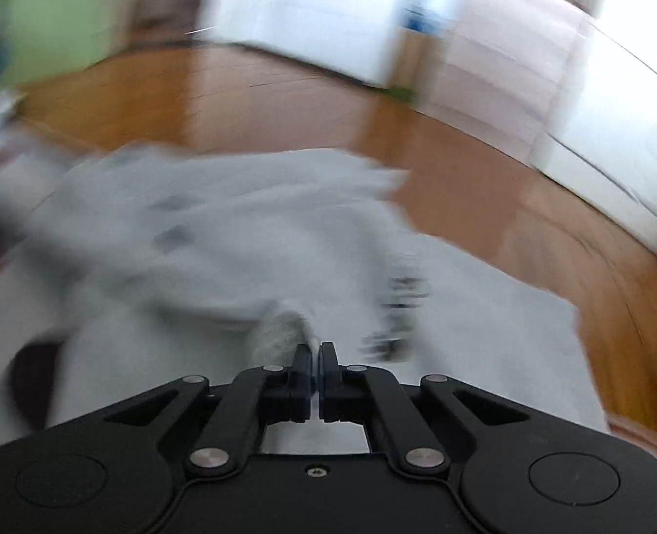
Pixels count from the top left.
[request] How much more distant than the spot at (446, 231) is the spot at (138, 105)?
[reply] 3.7in.
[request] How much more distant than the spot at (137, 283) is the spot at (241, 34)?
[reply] 42.3in.
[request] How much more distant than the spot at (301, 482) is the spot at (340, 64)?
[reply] 45.4in.
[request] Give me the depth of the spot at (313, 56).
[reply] 48.5in.
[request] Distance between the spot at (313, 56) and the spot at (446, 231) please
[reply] 43.3in.
